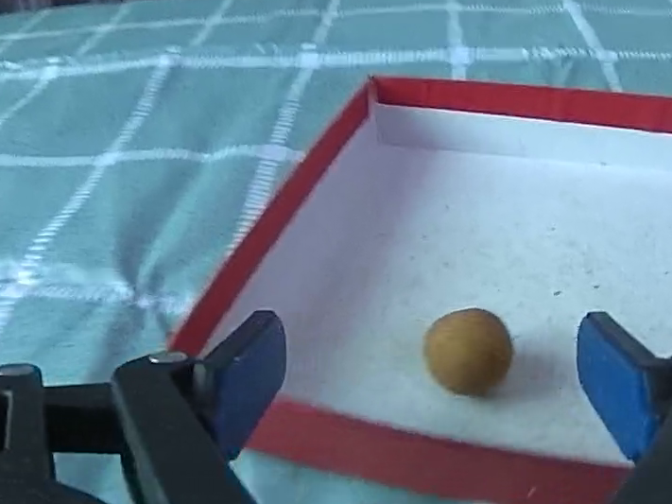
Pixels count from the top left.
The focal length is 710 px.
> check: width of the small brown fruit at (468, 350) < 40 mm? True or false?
True.
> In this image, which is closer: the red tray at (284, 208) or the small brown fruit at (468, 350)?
It's the small brown fruit.
